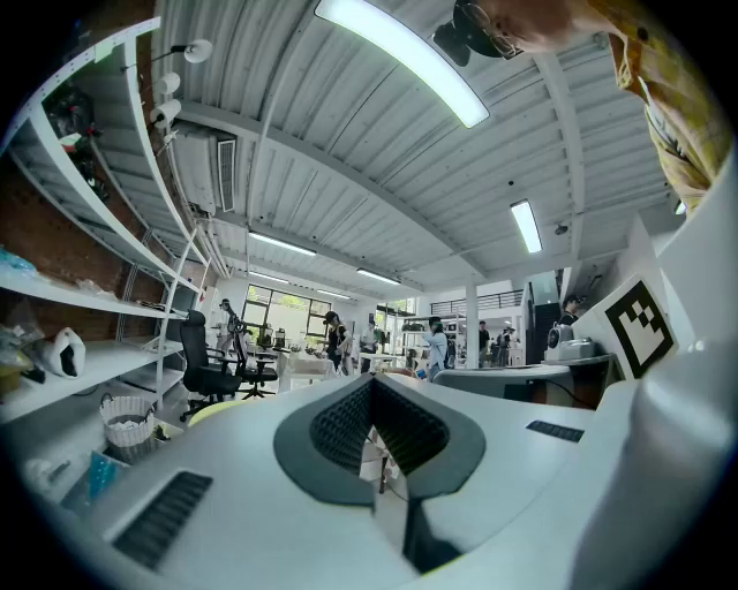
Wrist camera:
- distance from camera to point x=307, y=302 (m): 5.77
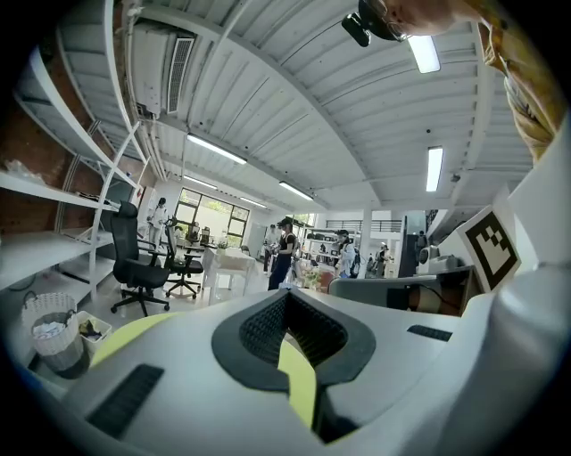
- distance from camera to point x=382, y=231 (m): 5.32
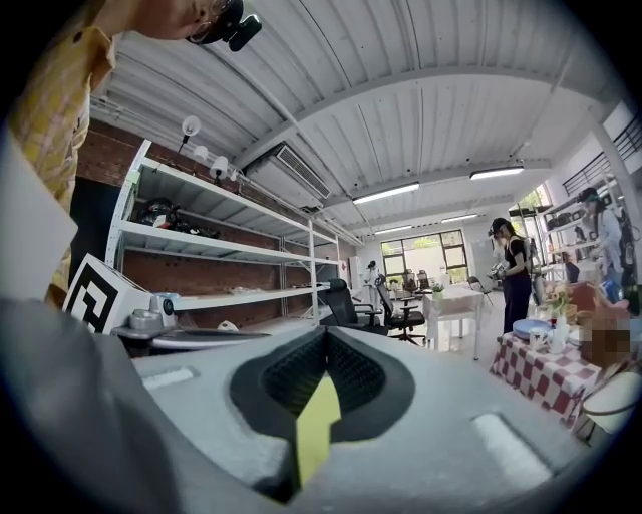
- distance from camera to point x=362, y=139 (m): 1.85
